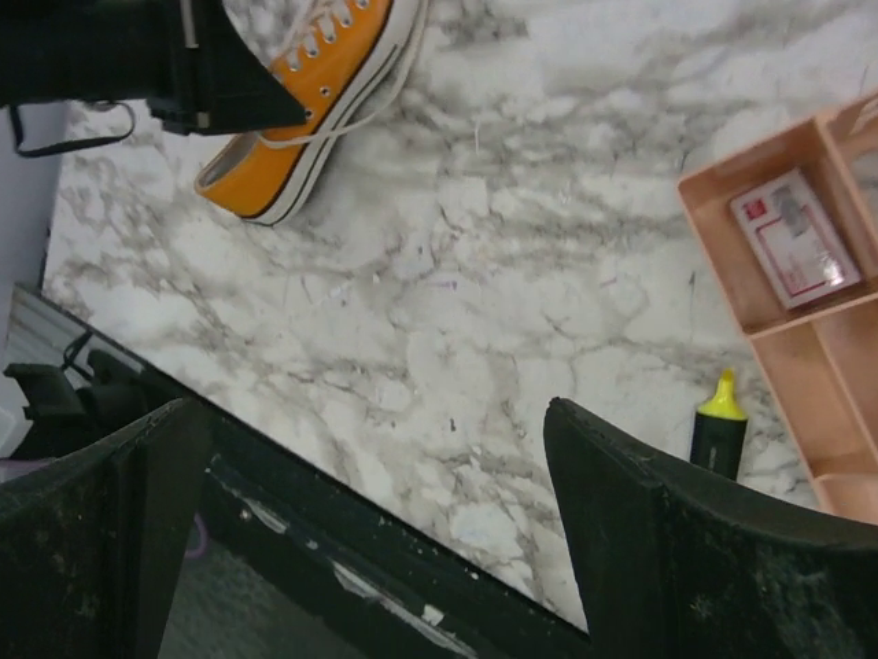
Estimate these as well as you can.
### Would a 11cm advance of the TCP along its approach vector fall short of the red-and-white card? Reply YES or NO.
YES

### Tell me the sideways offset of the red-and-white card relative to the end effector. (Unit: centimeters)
right by 22.4cm

